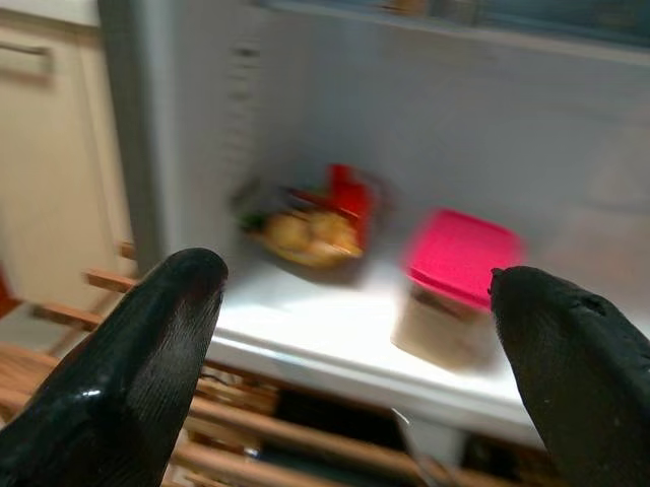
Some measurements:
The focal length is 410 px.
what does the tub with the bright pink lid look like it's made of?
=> it looks like it's made of plastic.
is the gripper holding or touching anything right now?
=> no, it doesn't seem to be holding or touching anything.
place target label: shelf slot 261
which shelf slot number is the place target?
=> slot 261
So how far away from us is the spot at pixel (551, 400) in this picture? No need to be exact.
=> ~8 centimetres
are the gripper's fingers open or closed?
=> the gripper is open, with its two black fingers spread wide apart.
